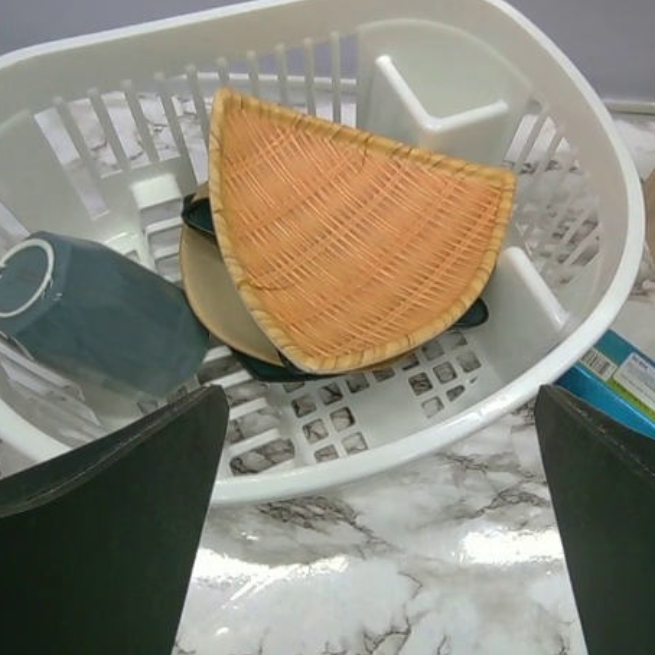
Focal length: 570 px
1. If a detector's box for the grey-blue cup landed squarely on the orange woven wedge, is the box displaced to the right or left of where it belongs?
right
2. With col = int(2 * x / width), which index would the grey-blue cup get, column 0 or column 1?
column 0
